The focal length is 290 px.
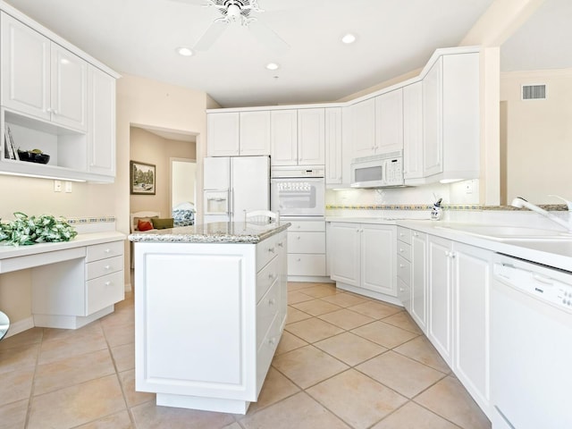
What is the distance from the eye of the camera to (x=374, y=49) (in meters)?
3.02

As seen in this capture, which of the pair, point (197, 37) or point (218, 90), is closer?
point (197, 37)

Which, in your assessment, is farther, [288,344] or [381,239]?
[381,239]

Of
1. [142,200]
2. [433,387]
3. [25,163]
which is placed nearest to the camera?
[433,387]

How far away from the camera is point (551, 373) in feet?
2.81

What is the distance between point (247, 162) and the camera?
4.04 m

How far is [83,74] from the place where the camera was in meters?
2.63

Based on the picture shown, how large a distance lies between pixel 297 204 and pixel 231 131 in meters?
1.43

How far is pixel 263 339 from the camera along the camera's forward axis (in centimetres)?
154

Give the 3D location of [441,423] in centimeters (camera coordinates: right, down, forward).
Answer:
(75, 100, 137)

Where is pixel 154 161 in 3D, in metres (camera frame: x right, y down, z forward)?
(-2.67, -1.08, 5.79)

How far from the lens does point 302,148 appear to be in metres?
4.07

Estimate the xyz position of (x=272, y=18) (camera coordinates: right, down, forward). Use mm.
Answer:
(-122, -1726, 2516)

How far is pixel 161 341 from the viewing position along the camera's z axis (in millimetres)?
1439

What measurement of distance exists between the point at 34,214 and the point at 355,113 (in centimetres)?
365

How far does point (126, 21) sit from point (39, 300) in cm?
260

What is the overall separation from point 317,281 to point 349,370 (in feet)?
7.23

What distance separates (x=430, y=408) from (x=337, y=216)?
2.89 metres

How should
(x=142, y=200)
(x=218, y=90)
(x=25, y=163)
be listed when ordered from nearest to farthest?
(x=25, y=163) < (x=218, y=90) < (x=142, y=200)

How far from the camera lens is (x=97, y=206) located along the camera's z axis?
3.19 m

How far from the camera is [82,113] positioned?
264cm

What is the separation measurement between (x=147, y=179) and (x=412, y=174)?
189 inches

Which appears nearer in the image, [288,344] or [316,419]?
[316,419]
